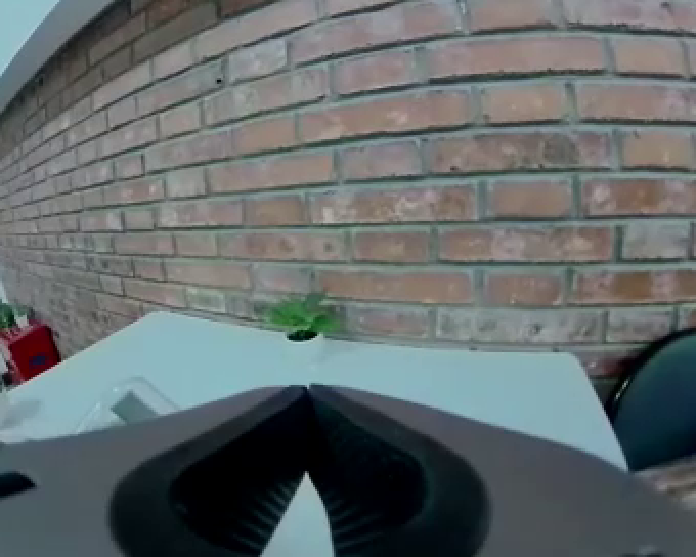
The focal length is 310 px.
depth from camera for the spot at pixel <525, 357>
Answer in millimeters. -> 408 mm.
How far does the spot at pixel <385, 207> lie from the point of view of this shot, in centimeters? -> 40.7 cm.
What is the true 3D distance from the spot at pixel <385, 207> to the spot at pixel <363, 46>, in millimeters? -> 219 mm.
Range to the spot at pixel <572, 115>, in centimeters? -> 29.9 cm.
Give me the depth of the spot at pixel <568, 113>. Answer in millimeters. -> 300 mm.
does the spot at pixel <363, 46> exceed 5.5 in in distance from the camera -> Yep.
